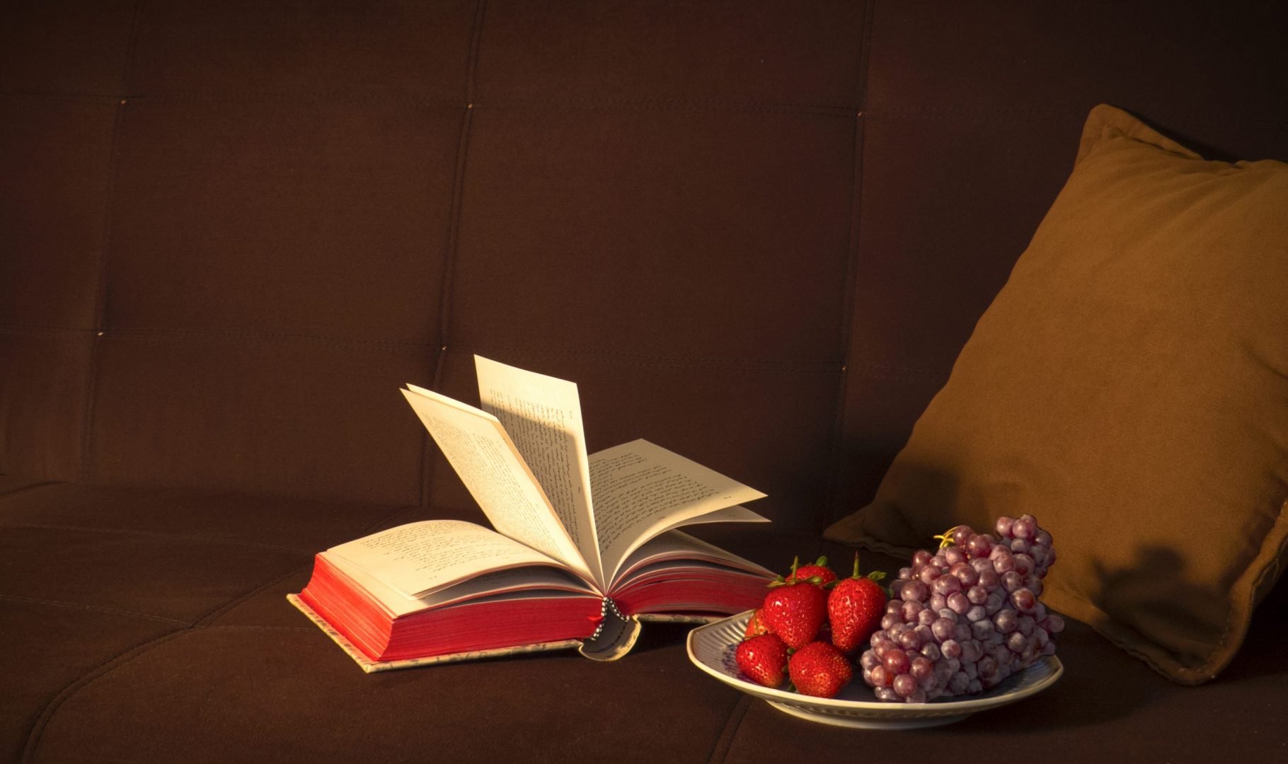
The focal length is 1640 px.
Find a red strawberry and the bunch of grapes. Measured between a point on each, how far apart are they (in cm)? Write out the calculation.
Red strawberry: at (855, 608), depth ≈ 88.1 cm
Bunch of grapes: at (965, 615), depth ≈ 86.6 cm
Difference across the image ≈ 5.6 cm
Depth difference = 88.1 - 86.6 = 1.5 cm
Distance = sqrt(difference across the image^2 + depth difference^2) = sqrt(5.6^2 + 1.5^2) = 5.8 cm
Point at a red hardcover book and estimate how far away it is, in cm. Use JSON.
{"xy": [536, 541], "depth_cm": 101.5}
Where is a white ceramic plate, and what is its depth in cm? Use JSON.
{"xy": [855, 693], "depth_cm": 88.5}
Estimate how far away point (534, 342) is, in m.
1.385
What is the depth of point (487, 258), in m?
1.400
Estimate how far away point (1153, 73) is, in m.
1.314
